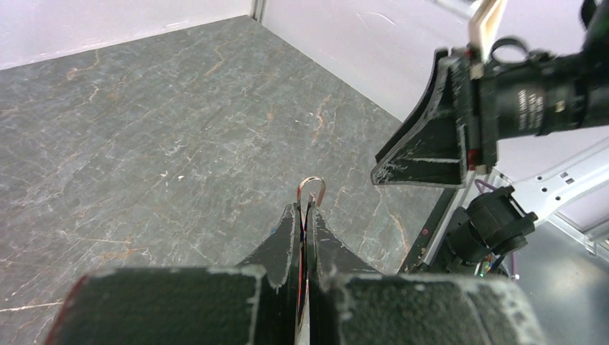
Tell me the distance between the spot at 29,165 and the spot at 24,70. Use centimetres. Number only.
21.7

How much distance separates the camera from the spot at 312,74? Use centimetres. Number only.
77.9

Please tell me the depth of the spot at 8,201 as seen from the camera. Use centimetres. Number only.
38.7

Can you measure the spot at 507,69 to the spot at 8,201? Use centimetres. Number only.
55.7

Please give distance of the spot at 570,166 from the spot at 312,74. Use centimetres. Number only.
55.5

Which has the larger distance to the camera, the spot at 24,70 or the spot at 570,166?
spot at 24,70

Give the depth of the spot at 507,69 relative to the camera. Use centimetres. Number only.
21.7

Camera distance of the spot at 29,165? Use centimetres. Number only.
42.3

